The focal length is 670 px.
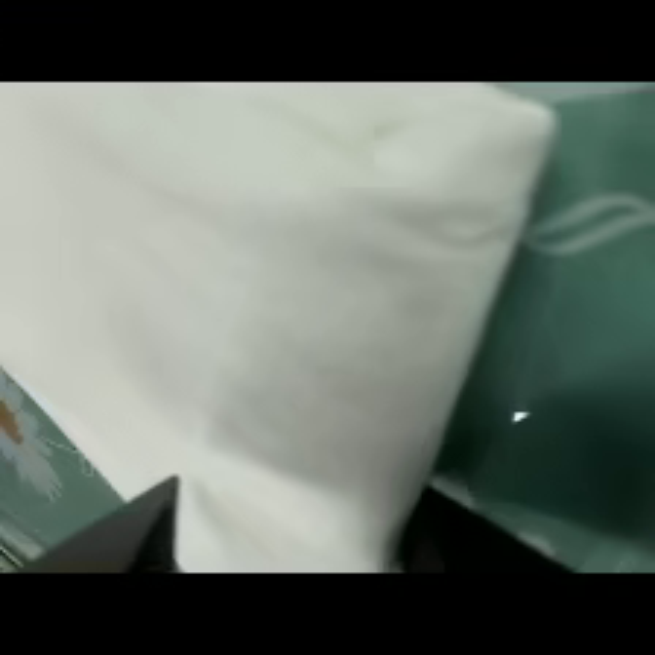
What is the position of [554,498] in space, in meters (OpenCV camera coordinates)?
(0.053, 0.026, 0.131)

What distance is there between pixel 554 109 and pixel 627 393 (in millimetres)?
47

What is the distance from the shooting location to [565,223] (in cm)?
10.4

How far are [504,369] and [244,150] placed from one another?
0.232 feet

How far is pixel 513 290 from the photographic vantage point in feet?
0.38

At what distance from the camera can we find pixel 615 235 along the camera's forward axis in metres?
0.10

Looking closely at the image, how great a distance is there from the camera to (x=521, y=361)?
4.75 inches

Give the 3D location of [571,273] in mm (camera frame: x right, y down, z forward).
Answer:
(46, -14, 107)

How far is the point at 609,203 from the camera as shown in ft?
0.32

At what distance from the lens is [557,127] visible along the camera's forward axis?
0.10 m

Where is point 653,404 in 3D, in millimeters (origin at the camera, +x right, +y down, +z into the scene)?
(60, 7, 109)

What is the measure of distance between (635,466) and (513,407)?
0.02 m

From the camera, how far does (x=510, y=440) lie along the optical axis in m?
0.13

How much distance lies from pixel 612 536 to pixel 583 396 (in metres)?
0.03

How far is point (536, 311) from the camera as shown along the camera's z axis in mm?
114

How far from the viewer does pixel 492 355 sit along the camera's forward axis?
12.5 cm
